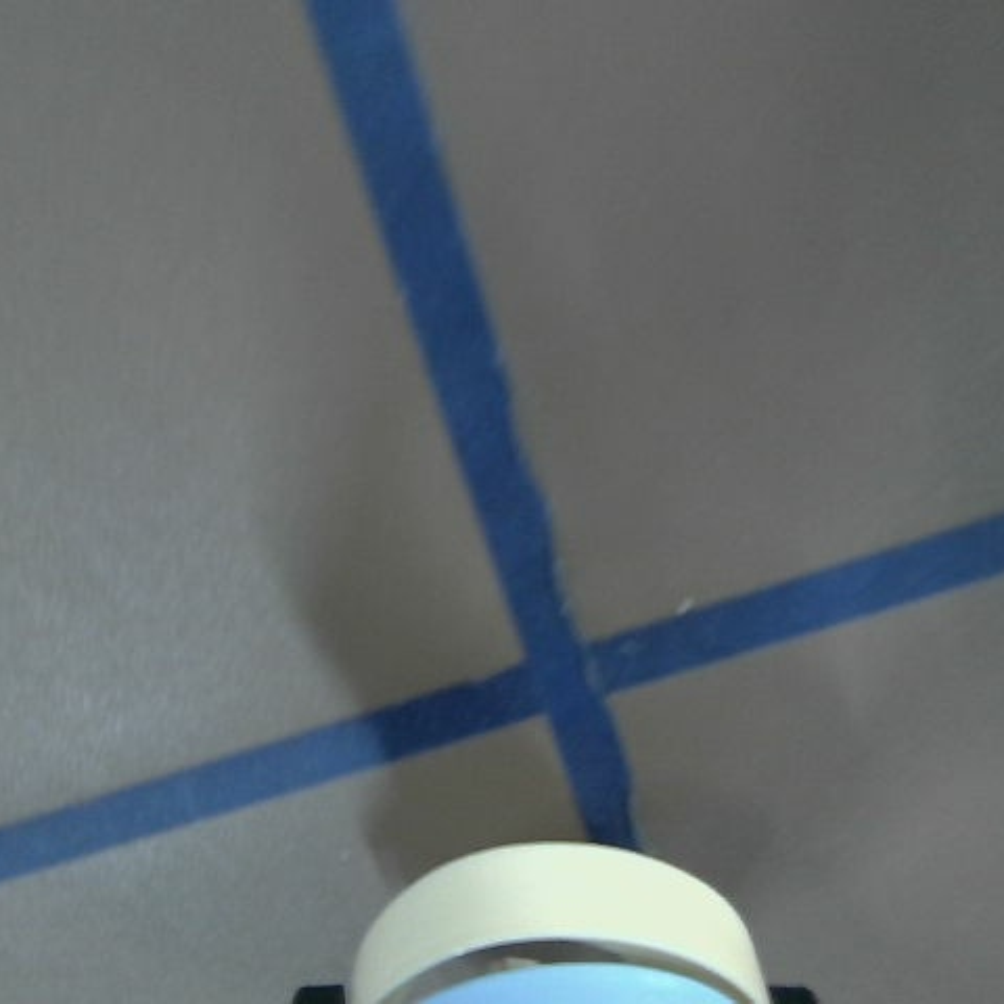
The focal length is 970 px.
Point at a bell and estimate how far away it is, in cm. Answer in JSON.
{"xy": [546, 921], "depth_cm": 12.2}
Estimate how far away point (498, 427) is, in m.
0.142
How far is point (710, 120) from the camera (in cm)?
12.5
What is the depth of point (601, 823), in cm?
16.9
